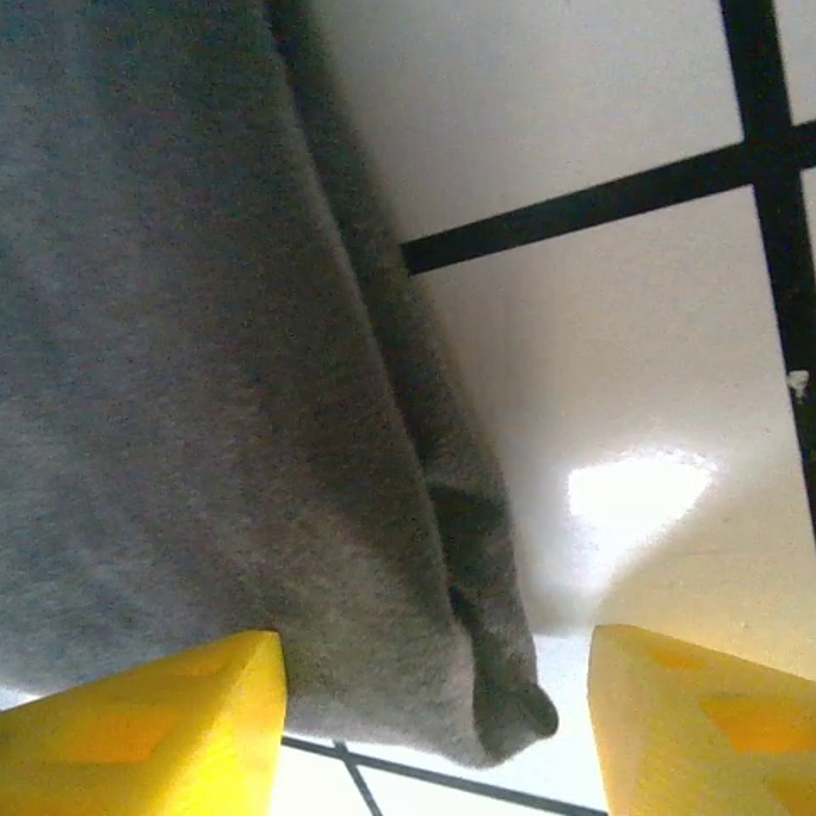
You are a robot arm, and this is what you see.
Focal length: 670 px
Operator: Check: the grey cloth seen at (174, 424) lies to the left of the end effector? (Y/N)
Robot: Y
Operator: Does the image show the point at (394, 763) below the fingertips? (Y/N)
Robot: Y.
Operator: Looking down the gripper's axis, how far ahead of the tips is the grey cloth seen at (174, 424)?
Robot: Still 0.4 inches.
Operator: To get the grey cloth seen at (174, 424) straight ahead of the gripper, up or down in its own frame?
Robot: You'd move up.
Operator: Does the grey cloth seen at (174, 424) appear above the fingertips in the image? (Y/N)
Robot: Y.
